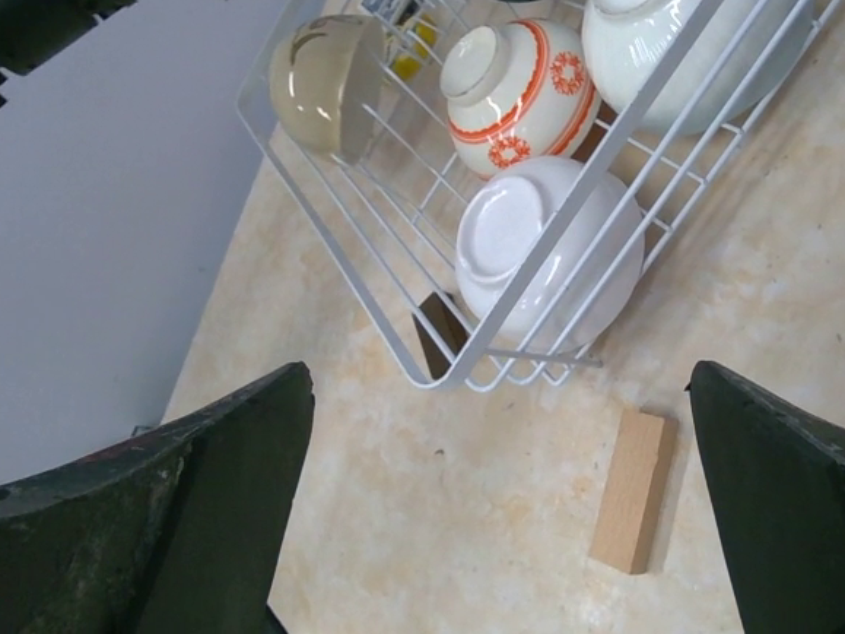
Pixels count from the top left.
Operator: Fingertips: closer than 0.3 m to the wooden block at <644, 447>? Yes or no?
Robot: yes
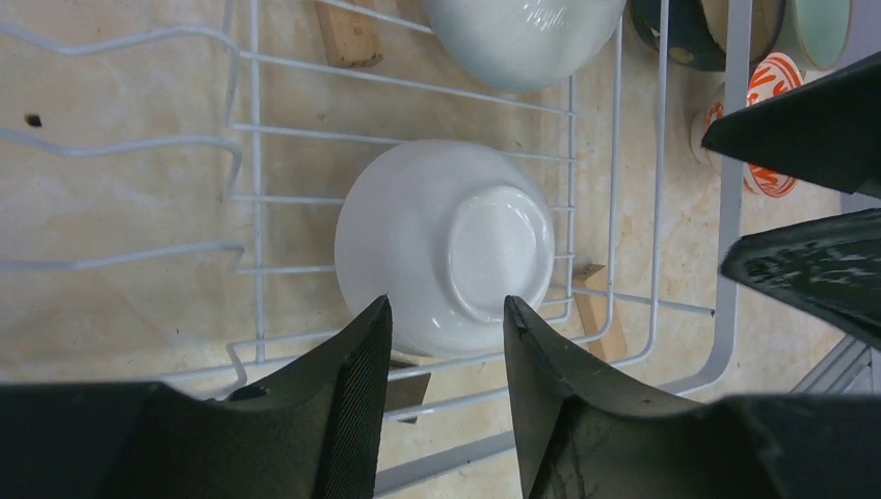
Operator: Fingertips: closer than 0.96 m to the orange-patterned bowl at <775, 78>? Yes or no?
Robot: yes
